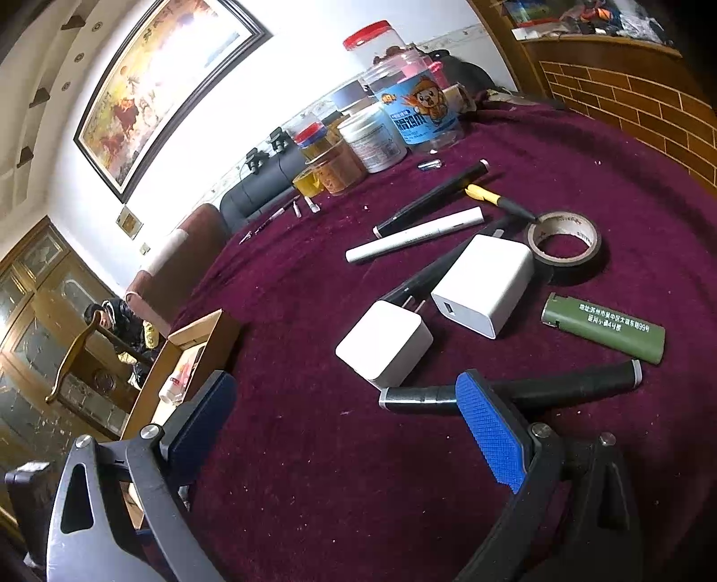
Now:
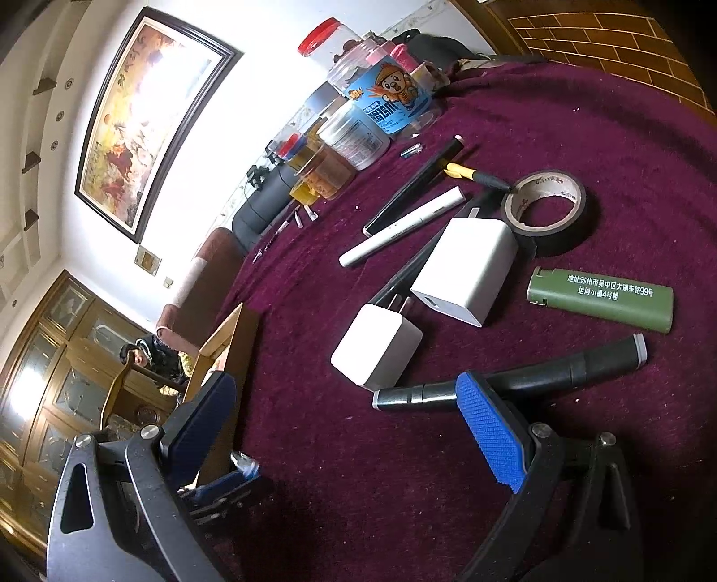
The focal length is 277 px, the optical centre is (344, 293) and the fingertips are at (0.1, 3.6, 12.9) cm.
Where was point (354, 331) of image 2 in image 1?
[364, 325]
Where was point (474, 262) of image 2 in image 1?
[498, 278]
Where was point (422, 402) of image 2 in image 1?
[437, 403]
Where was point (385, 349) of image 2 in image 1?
[401, 347]
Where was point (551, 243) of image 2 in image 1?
[564, 275]
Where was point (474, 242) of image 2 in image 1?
[499, 259]
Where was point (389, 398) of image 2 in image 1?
[399, 396]
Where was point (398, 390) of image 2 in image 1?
[409, 390]
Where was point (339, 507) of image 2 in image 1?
[331, 503]
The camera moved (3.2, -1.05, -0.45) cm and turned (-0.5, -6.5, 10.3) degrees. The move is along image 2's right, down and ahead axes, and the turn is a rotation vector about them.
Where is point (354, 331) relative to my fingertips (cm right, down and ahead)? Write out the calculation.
In image 1: (364, 325)
Lens distortion: small
Without the rotation = (364, 325) rotated by (0.5, 6.5, -10.3) degrees = (401, 316)
Disparity in x = 401 − 354 = 47 px
Pixels from centre = 401 − 344 = 57 px
Depth = (focal length × move right − pixels from centre × move ahead) / disparity = (277 × 3.2 − 57 × (-0.45)) / 47 = (886.4 − (-25.65)) / 47 = 912.05 / 47 = 19.4 cm
Right of the camera = (x − centre x) × depth / focal length = (354 − 344) × 19.4 / 277 = 0.7 cm
Down from the camera = (y − centre y) × depth / focal length = (331 − 293) × 19.4 / 277 = 2.7 cm
Offset = (right, down, depth) − fingertips = (0.7, 2.7, 19.4) − (0.1, 3.6, 12.9) = (0.6, -0.9, 6.5) cm
Would the fingertips close on that exact spot? no
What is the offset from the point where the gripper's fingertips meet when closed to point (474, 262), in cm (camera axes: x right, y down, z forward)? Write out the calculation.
In image 1: (498, 278)
Lens distortion: too large to triangulate
Depth by eye ≈ 13.3 cm
Right of the camera ≈ 6.8 cm
Down from the camera ≈ -1.6 cm
Offset = (right, down, depth) − fingertips = (6.8, -1.6, 13.3) − (0.1, 3.6, 12.9) = (6.7, -5.2, 0.4) cm
Would the fingertips close on that exact spot? no
